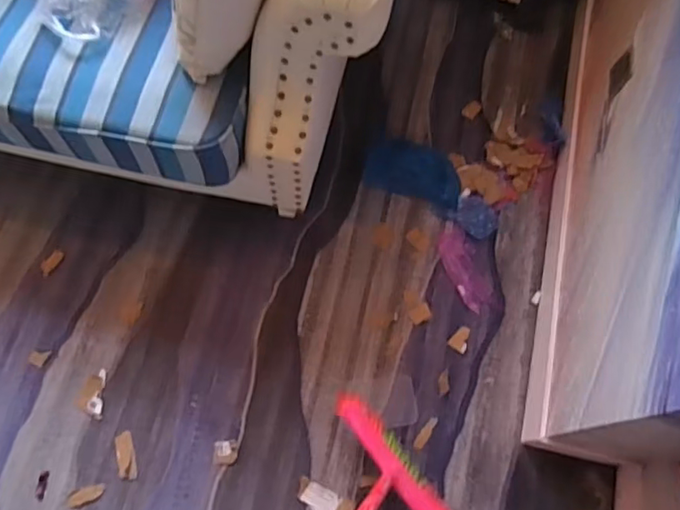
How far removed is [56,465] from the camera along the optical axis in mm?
1161

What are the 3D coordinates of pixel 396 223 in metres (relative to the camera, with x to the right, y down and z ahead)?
(0.137, -0.076, 1.382)

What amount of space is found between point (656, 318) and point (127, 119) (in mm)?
938

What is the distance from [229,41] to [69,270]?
2.212 feet

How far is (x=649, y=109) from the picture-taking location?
1015mm

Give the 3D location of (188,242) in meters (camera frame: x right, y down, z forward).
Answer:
(-0.357, -0.030, 1.338)

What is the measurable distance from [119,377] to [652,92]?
1195 mm

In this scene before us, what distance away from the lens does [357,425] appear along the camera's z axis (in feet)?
3.429

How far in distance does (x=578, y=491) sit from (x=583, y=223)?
21.75 inches

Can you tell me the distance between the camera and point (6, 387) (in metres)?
1.217

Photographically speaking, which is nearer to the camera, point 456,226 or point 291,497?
point 291,497

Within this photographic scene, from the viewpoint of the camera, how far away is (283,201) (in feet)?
4.056

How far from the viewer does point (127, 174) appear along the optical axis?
3.763 ft

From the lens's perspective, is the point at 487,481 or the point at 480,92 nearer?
the point at 487,481

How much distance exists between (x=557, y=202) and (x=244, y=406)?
0.875m

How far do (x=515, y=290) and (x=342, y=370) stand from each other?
448mm

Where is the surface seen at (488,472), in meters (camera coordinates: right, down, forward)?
(0.310, 0.452, 1.181)

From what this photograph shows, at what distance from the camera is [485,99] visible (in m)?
1.516

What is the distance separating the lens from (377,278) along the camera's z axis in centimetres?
133.6

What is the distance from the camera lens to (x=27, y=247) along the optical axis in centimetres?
132.0

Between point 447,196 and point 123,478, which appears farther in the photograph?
point 447,196

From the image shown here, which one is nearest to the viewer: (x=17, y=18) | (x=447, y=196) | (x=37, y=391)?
(x=17, y=18)

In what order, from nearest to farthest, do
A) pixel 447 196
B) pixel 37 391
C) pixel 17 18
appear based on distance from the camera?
1. pixel 17 18
2. pixel 37 391
3. pixel 447 196
